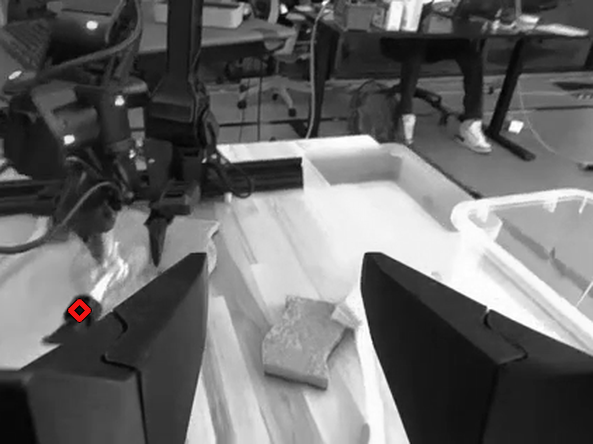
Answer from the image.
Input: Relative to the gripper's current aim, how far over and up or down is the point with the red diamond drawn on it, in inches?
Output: left 7.0, down 8.2
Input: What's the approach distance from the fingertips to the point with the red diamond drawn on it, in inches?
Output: 10.9
